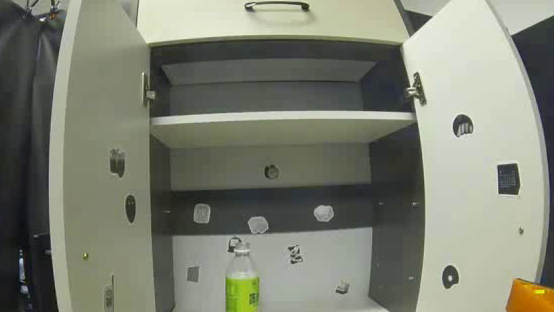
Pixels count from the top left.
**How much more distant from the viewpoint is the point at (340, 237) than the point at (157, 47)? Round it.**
approximately 9 in

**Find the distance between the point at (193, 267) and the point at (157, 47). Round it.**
approximately 21 in

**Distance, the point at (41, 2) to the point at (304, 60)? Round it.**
approximately 35 in

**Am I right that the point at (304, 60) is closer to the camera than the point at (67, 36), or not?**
no

